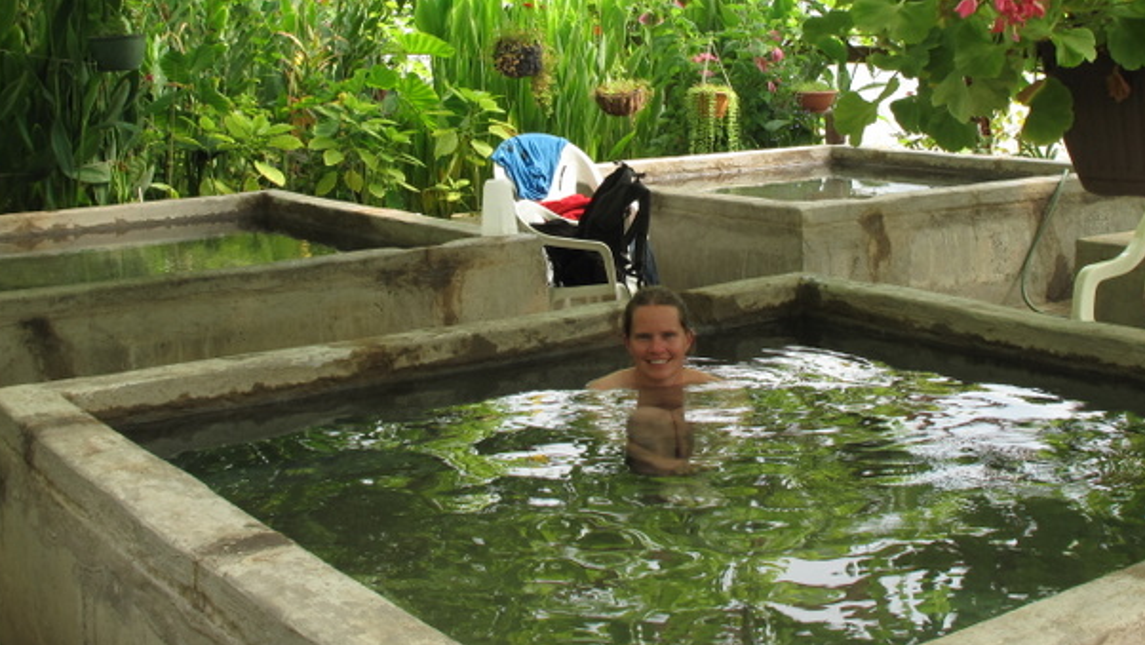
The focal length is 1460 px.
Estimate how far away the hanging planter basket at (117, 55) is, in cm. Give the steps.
Opposite edges: (89, 53), (145, 53)
Actual span: about 24.4 cm
Apparent span = 145 - 89 = 56 px
Distance from the camera = focal length * actual span / apparent span = 1460 * 24.4 / 56 = 636.1 cm
